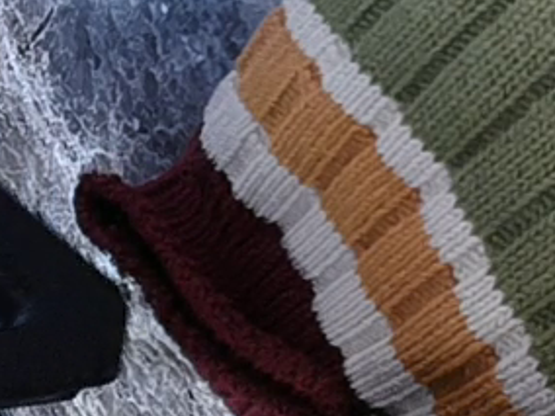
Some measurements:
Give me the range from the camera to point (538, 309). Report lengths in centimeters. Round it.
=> approx. 7 centimeters
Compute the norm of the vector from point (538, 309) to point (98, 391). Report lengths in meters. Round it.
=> approx. 0.13 meters
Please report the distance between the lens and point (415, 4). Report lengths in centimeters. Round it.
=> approx. 8 centimeters
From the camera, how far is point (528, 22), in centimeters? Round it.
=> approx. 7 centimeters
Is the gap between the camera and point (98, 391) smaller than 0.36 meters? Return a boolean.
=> true
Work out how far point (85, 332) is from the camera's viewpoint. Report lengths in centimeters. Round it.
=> approx. 9 centimeters
